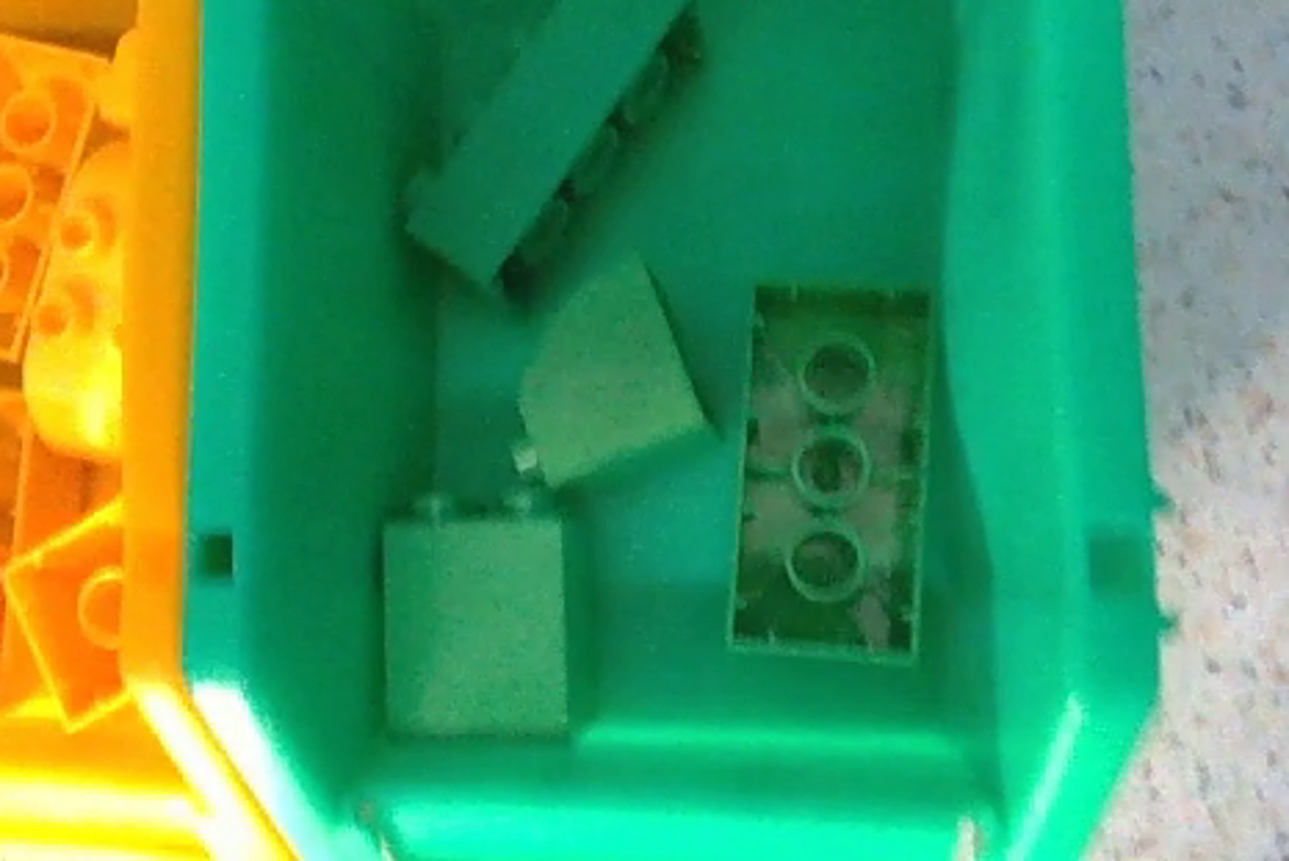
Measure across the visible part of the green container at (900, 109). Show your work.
Actual size ≈ 11.9 cm
Edge pixels: (195, 387), (1141, 387)
Size in pixels = 1141 - 195 = 946 px
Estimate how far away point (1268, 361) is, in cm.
19.2
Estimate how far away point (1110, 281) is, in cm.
12.5
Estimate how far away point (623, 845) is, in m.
0.17
